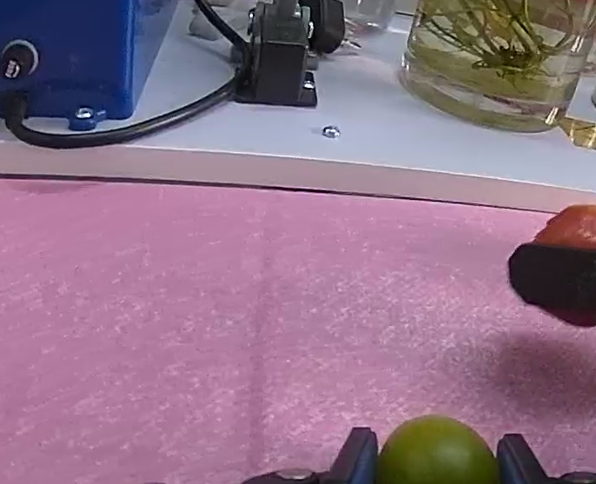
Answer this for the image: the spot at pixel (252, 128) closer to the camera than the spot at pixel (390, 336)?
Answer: No.
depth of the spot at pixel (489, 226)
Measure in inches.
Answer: Somewhere near 10.5 inches.
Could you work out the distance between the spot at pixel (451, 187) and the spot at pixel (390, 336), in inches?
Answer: Around 3.8 inches.
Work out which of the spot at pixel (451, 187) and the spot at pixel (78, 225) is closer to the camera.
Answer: The nearer one is the spot at pixel (78, 225).
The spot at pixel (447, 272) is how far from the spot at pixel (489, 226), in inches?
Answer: Estimated: 1.7 inches.
